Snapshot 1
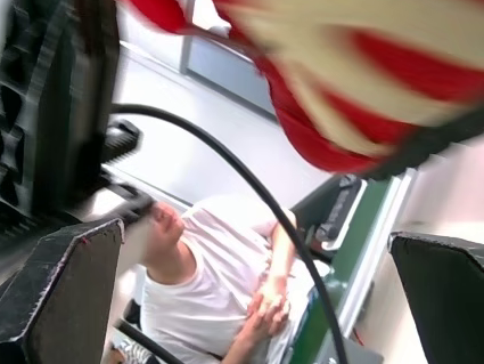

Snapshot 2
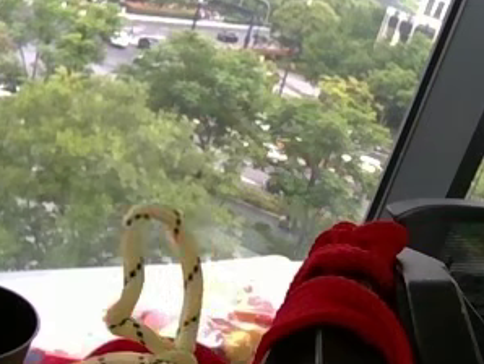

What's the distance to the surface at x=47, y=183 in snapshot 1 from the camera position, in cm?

Around 13.5 cm.

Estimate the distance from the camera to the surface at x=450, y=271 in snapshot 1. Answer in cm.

About 8.2 cm.

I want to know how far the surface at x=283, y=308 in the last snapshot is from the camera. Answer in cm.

Roughly 7.8 cm.

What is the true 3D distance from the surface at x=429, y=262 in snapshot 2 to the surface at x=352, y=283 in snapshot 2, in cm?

Just about 1.9 cm.

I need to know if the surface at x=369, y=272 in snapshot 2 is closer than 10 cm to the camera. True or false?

True

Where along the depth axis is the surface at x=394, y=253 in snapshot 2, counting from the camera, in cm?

Looks like 8.7 cm.

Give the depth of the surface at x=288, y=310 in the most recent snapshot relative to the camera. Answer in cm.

The surface at x=288, y=310 in the most recent snapshot sits about 7.4 cm away.

